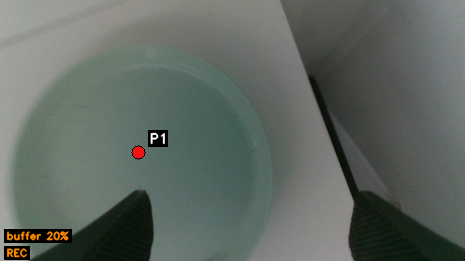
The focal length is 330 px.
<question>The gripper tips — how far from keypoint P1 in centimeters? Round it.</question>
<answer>My estimate: 15 centimetres.</answer>
